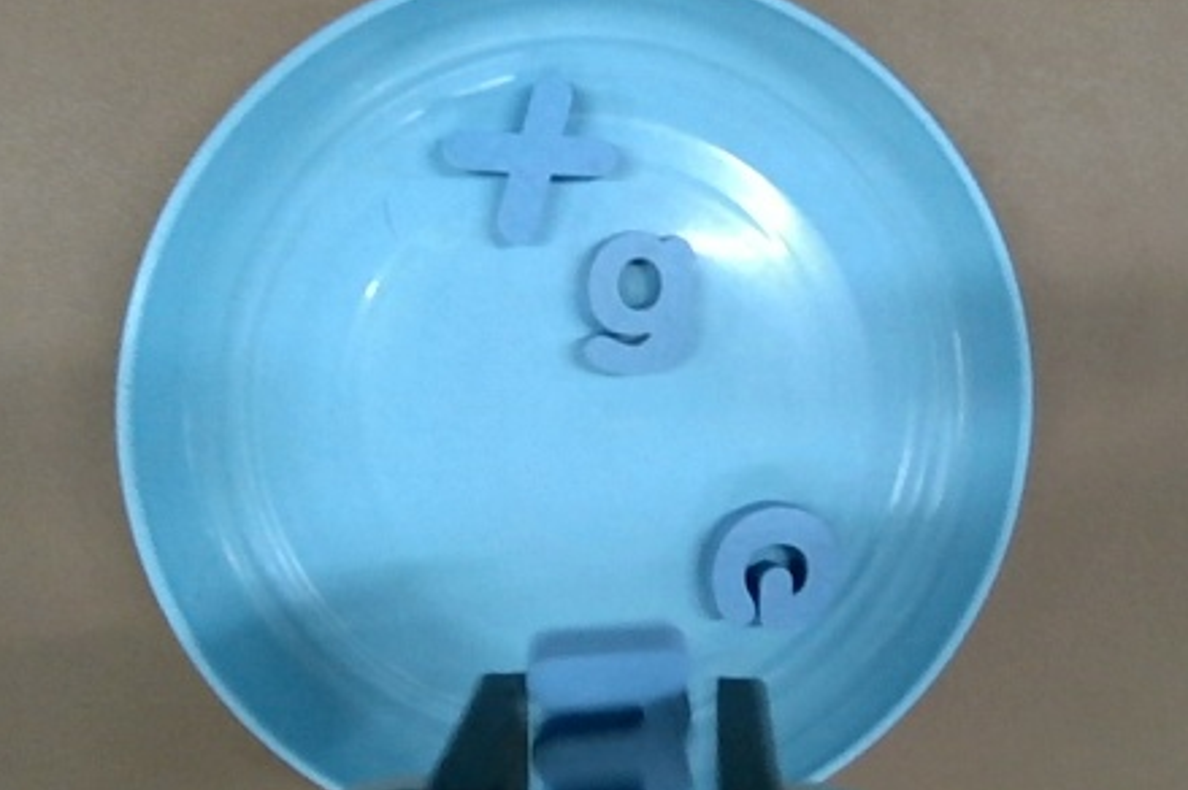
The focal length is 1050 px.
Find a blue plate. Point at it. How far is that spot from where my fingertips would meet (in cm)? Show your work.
Where the fingertips would meet: at (619, 768), depth ~ 16.4 cm
Blue plate: at (401, 480), depth ~ 24.2 cm
Ahead = object depth - fingertip depth = 24.2 - 16.4 = 7.8 cm
Right of the fingertips ~ -5.5 cm
Down from the fingertips ~ -3.7 cm
Total distance = sqrt(ahead**2 + right**2 + down**2) = sqrt(7.8**2 + (-5.5)**2 + (-3.7)**2) = 10.2 cm
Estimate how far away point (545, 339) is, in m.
0.244
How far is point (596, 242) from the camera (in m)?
0.244
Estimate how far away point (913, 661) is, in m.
0.249
